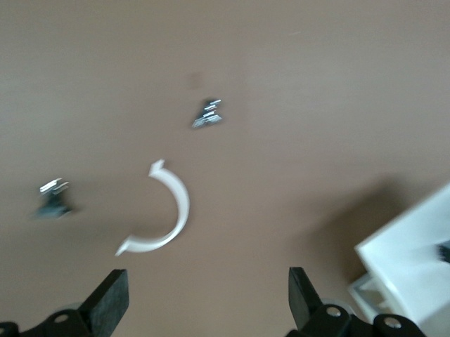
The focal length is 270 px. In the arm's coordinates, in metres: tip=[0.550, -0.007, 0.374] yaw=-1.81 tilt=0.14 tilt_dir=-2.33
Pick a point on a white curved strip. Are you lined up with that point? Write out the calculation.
White curved strip: at (133, 243)
Going straight down, the gripper lands at: (198, 172)
Offset right in the image ≈ -0.132 m
Offset up in the image ≈ -0.137 m
Image right, in the arm's axes = (cos(yaw), sin(yaw)) = (cos(-1.81), sin(-1.81)) = (-0.237, -0.972)
Image up, in the arm's axes = (-sin(yaw), cos(yaw)) = (0.972, -0.237)
Move = offset right · image right + offset up · image up = -0.132 · (-0.237, -0.972) + (-0.137) · (0.972, -0.237) = (-0.102, 0.161) m
Target = tip + move = (0.550, -0.007) + (-0.102, 0.161) = (0.448, 0.154) m
Length of the move = √((-0.102)² + 0.161²) = 0.191 m
Lined up (within 0.02 m)? 0.191 ≥ 0.02, so no
